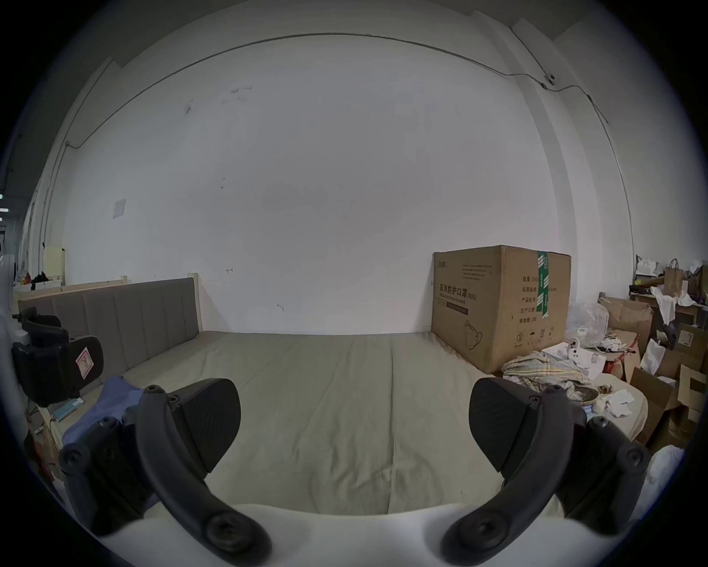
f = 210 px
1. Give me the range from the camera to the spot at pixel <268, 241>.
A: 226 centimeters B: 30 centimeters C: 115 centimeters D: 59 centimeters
C
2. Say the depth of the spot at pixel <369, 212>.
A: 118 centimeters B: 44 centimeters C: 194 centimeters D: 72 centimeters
A
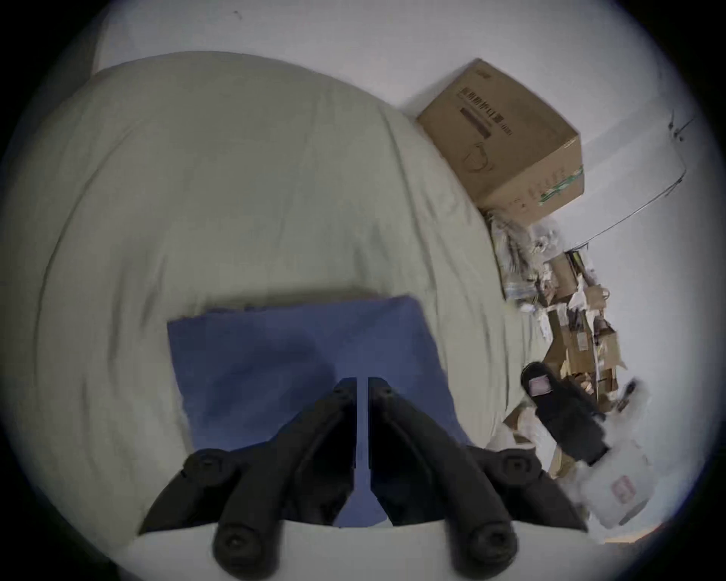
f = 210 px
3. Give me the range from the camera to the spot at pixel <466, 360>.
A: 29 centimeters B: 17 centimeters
A
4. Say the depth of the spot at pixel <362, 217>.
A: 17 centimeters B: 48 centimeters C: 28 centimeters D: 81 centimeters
C
